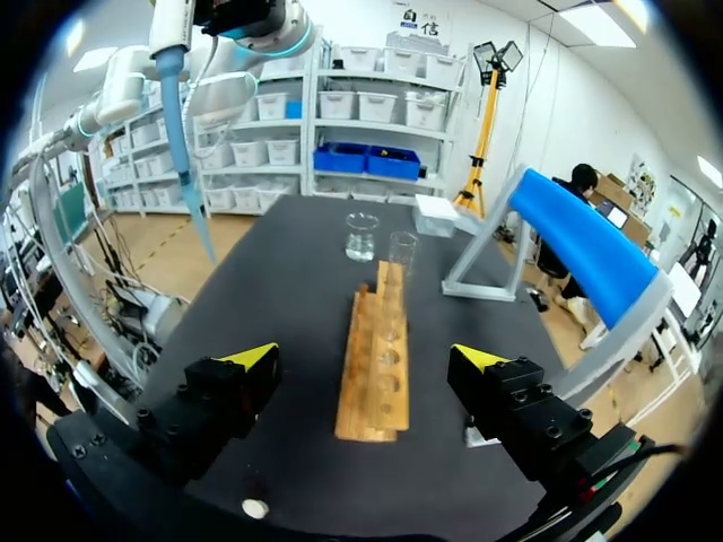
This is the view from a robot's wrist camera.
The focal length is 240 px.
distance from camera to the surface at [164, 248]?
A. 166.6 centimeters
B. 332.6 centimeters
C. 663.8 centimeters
A

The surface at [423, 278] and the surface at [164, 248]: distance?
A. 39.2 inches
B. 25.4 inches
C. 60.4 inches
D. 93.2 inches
D

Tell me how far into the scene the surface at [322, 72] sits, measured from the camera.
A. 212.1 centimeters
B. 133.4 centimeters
B

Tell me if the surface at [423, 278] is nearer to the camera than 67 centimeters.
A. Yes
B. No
A

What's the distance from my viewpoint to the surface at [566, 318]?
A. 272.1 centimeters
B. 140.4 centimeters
B

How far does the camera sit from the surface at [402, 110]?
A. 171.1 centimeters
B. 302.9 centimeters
A

